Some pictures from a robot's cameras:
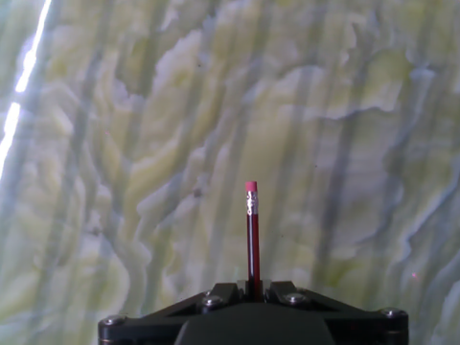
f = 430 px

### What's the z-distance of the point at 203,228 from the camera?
0.326m

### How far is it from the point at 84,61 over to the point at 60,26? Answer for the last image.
0.033m

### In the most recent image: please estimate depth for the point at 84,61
0.337m

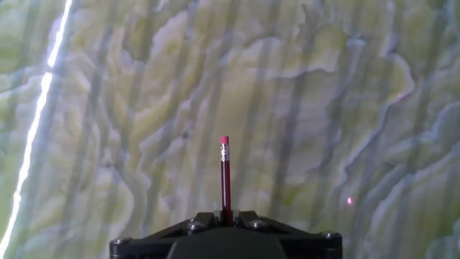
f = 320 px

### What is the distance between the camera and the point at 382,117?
0.312m

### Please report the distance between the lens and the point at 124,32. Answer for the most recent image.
0.321m

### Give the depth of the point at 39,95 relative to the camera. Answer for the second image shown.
0.325m

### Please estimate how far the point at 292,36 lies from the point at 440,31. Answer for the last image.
0.140m

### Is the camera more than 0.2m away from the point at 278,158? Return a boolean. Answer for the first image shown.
True

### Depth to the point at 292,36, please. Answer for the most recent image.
0.315m

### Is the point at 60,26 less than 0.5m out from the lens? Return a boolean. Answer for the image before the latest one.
True

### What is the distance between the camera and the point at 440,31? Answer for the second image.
0.310m

